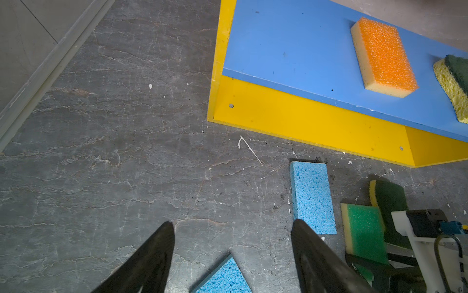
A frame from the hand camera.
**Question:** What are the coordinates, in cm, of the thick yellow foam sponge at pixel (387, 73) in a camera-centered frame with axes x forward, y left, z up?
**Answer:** (22.6, -21.3, 8.4)

